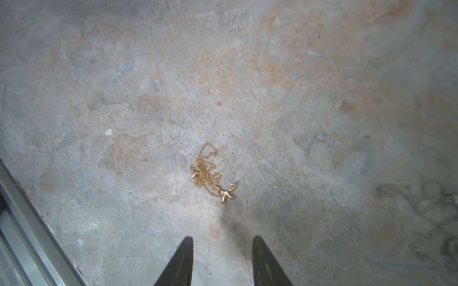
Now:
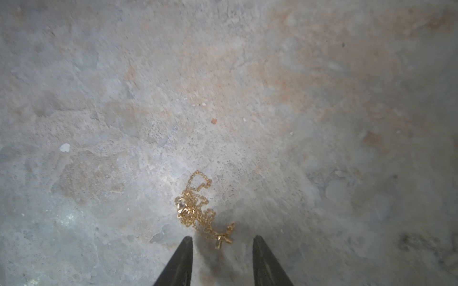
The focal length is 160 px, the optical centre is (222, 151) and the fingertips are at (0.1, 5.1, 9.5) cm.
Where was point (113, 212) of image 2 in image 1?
[143, 179]
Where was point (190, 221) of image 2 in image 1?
[201, 183]
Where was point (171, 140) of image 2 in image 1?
[187, 120]
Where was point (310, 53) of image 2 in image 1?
[293, 44]
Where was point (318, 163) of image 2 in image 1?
[303, 130]
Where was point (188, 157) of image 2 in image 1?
[200, 132]
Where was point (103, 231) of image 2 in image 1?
[135, 195]
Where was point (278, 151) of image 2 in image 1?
[270, 123]
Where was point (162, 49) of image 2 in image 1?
[180, 53]
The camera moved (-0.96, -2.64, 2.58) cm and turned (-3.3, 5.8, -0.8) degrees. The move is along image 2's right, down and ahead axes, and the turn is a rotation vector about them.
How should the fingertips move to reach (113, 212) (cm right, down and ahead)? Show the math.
Same point in image 1: (143, 179)
Lens distortion: small
With the camera's turn undone = (143, 179) rotated by (3.3, -5.8, 0.8) degrees = (122, 170)
Parallax in y = 170 - 212 = -42 px
Pixels from centre = 170 - 151 = 19 px
Depth = (focal length * move down - pixels from centre * move ahead) / parallax = (160 * (-2.64) - 19 * 2.58) / (-42) = (-422.4 - 49.02) / (-42) = -471.42 / (-42) = 11.2 cm
Right of the camera: about -7.5 cm
Down from the camera: about 4.0 cm
From the fingertips = (right, down, depth) - fingertips = (-7.5, 4.0, 11.2) - (0.1, 5.1, 9.5) = (-7.6, -1.1, 1.7) cm
If I closed now, would that point be between the fingertips? no
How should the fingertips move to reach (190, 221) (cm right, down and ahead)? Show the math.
Same point in image 1: (201, 183)
Lens distortion: small
With the camera's turn undone = (201, 183) rotated by (3.3, -5.8, 0.8) degrees = (184, 174)
Parallax in y = 174 - 221 = -47 px
Pixels from centre = 174 - 151 = 23 px
Depth = (focal length * move down - pixels from centre * move ahead) / parallax = (160 * (-2.64) - 23 * 2.58) / (-47) = (-422.4 - 59.34) / (-47) = -481.74 / (-47) = 10.2 cm
Right of the camera: about -2.0 cm
Down from the camera: about 4.2 cm
From the fingertips = (right, down, depth) - fingertips = (-2.0, 4.2, 10.2) - (0.1, 5.1, 9.5) = (-2.1, -0.9, 0.7) cm
If I closed now, would that point be between the fingertips? maybe
